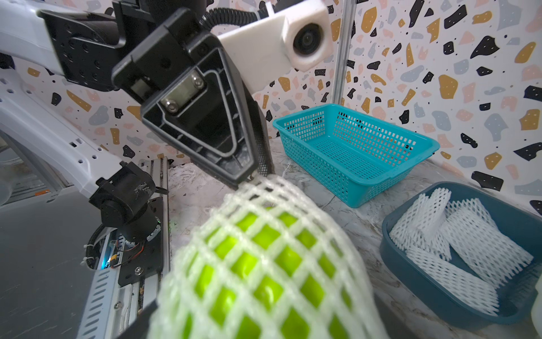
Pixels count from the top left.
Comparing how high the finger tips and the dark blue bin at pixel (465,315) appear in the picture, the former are higher.
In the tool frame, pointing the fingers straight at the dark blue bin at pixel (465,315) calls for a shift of 24 cm to the right and 17 cm down.
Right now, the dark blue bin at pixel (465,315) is 31 cm from the gripper tips.
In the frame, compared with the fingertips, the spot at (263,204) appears higher.
